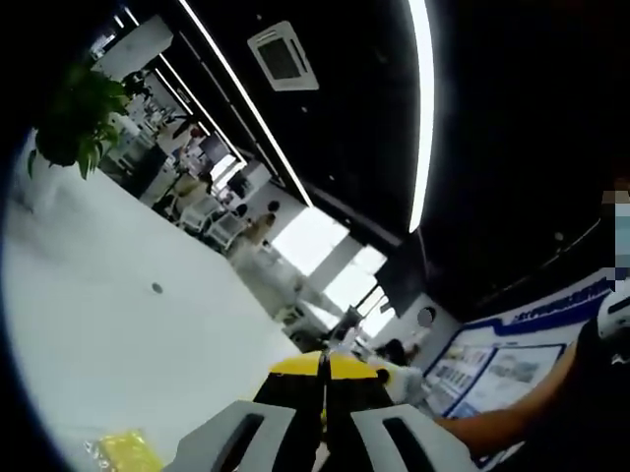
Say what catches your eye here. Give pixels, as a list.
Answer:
- white bench (109, 324)

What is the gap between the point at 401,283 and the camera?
3.695ft

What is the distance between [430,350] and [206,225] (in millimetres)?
4860

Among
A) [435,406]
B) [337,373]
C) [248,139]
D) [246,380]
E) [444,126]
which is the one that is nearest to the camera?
[337,373]

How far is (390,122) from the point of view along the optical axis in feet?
6.594

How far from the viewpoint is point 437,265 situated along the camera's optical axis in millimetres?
3672

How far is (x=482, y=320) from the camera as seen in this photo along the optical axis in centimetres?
294.4

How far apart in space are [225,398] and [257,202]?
641.8 cm

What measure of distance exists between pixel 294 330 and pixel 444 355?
10.550 ft

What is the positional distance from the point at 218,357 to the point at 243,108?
496.2 cm

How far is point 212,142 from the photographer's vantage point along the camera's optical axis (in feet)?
8.006

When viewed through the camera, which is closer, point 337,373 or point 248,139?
point 337,373

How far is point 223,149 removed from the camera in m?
2.750

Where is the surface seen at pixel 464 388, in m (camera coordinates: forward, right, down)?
(1.817, 1.761, 1.670)

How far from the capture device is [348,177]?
365.4cm

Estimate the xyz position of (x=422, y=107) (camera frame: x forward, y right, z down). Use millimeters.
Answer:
(1109, 711, -1098)

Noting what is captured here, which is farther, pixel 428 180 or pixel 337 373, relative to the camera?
pixel 428 180

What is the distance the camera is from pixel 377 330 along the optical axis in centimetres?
430.4
